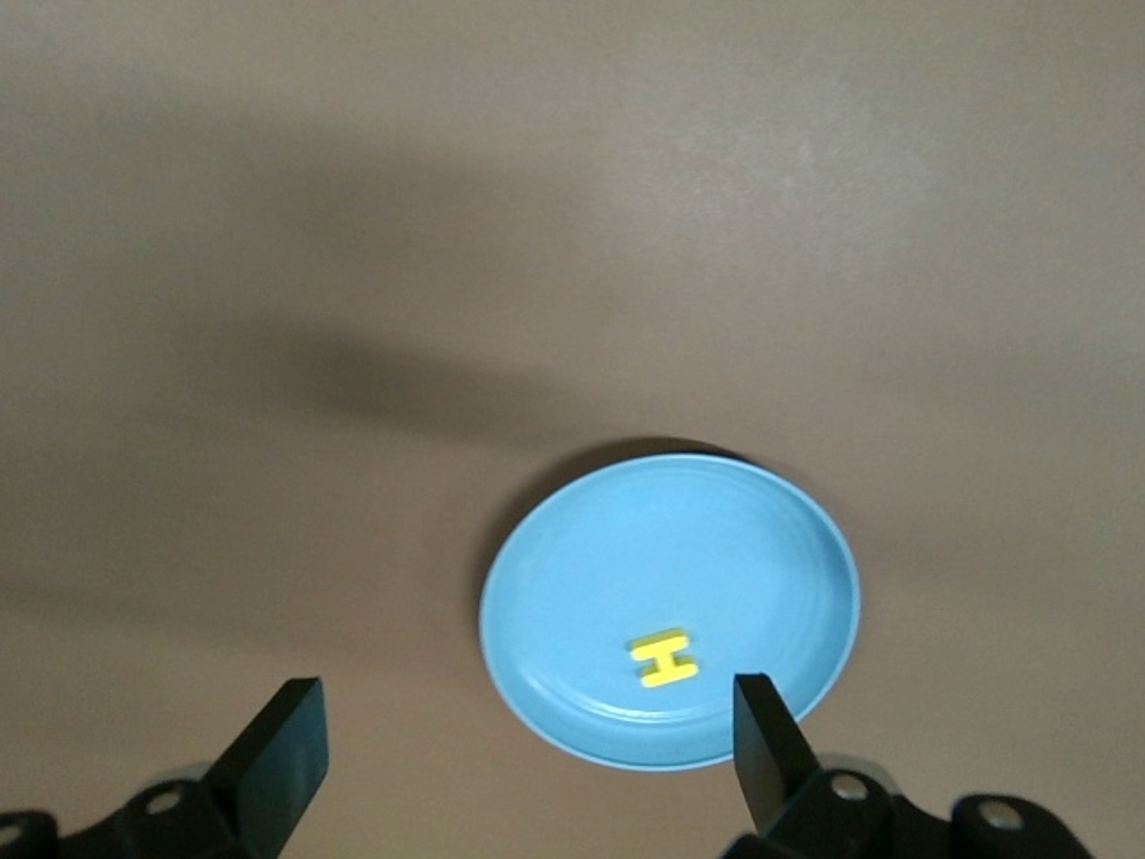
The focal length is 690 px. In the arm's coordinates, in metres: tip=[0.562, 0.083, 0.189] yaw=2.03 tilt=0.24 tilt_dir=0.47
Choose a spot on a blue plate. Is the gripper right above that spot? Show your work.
Blue plate: at (673, 573)
Going straight down, the gripper lands at: (548, 418)
Offset right in the picture ≈ 0.065 m
Offset up in the picture ≈ -0.088 m
Picture right, in the arm's axes = (cos(yaw), sin(yaw)) = (cos(2.03), sin(2.03)) = (-0.443, 0.896)
Picture up, in the arm's axes = (-sin(yaw), cos(yaw)) = (-0.896, -0.443)
Move = offset right × picture right + offset up × picture up = 0.065 × (-0.443, 0.896) + (-0.088) × (-0.896, -0.443) = (0.050, 0.097) m
Goal = tip + move = (0.562, 0.083) + (0.050, 0.097) = (0.612, 0.180) m
Distance to move = √(0.050² + 0.097²) = 0.109 m
Lined up (within 0.02 m)? 0.109 ≥ 0.02, so no
